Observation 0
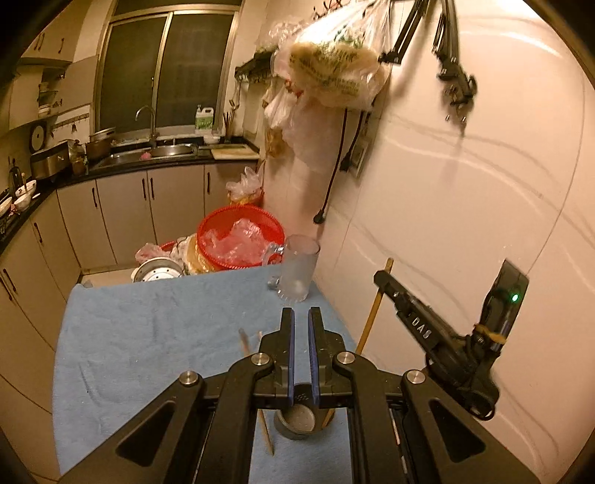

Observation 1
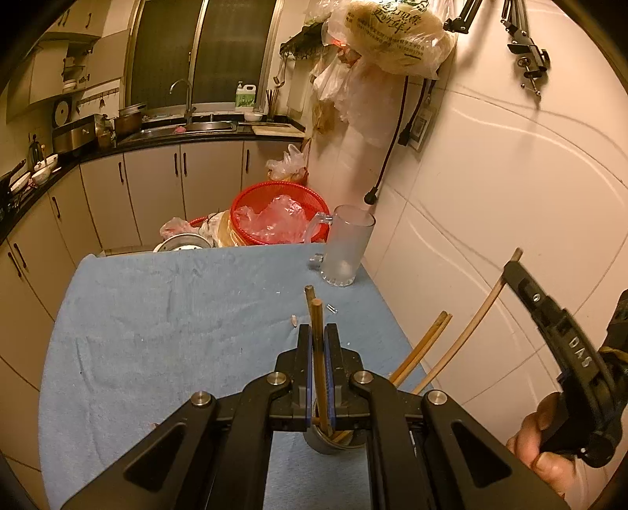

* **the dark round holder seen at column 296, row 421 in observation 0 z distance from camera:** 320 mm.
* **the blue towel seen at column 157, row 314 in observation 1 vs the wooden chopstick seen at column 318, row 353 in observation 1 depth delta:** 240 mm.
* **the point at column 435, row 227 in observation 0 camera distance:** 384 mm.
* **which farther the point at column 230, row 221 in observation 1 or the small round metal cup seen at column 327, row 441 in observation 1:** The point at column 230, row 221 in observation 1.
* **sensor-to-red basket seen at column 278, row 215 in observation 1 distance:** 719 mm.
